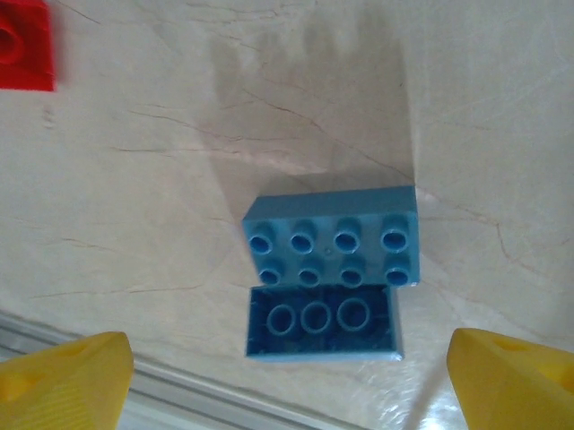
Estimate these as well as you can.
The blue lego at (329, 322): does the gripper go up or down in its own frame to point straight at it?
To aim directly at the blue lego at (329, 322), the end effector must shift, in its own frame, down.
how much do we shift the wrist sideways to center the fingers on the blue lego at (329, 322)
With respect to the gripper tips, the lateral displacement of the blue lego at (329, 322) is 0.017 m right.
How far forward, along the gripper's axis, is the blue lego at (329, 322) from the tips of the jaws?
In the gripper's forward direction, the gap from the tips to the blue lego at (329, 322) measures 0.041 m.
